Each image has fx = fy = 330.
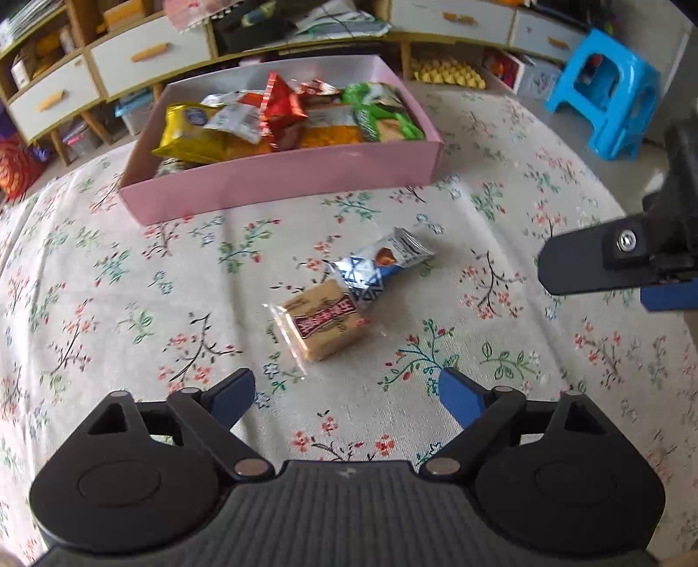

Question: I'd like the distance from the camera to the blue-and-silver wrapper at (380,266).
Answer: roughly 19.6 cm

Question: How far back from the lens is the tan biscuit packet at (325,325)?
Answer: roughly 17.2 cm

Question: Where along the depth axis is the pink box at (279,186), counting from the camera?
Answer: roughly 22.8 cm

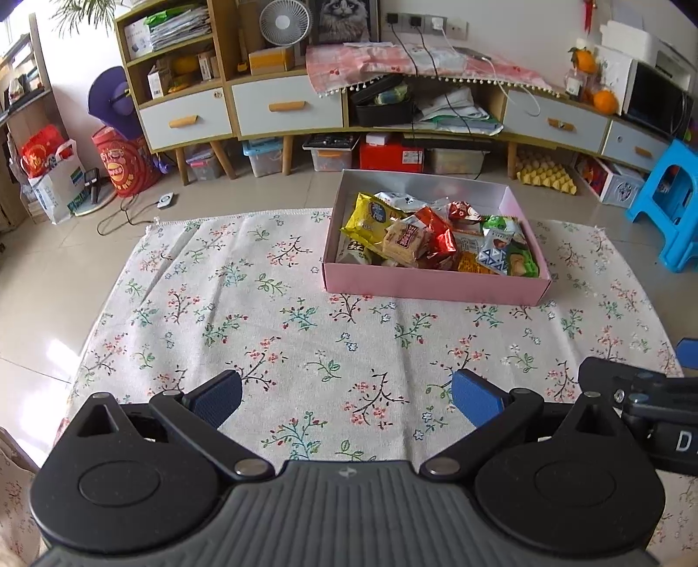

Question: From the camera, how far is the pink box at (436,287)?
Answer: roughly 32.9 cm

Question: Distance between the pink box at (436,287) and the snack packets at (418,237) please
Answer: roughly 5.5 cm

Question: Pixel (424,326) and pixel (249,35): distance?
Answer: roughly 111.0 cm

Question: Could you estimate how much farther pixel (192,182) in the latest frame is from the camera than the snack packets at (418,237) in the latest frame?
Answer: roughly 86.5 cm

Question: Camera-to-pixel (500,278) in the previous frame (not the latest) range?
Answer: roughly 21.2 cm

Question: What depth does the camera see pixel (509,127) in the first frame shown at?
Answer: roughly 31.2 cm

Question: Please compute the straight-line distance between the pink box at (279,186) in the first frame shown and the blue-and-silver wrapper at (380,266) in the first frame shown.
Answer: roughly 10.0 cm

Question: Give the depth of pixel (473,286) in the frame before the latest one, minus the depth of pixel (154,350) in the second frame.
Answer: -10.0 cm

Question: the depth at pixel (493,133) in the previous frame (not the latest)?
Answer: roughly 30.1 cm

